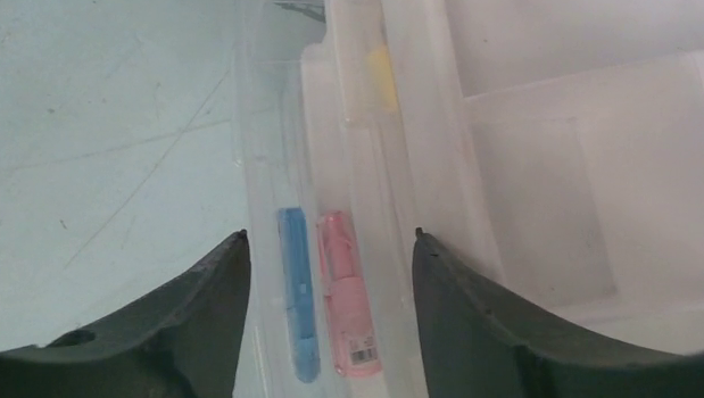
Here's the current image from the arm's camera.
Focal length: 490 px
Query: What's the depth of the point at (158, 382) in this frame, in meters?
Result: The point at (158, 382) sits about 0.069 meters away.
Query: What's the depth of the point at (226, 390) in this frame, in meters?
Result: The point at (226, 390) sits about 0.113 meters away.
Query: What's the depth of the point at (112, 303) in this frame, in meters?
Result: The point at (112, 303) sits about 0.299 meters away.
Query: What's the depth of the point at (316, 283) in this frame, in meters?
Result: The point at (316, 283) sits about 0.244 meters away.
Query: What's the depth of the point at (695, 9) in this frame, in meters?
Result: The point at (695, 9) sits about 0.192 meters away.
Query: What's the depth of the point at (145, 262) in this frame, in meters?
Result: The point at (145, 262) sits about 0.309 meters away.
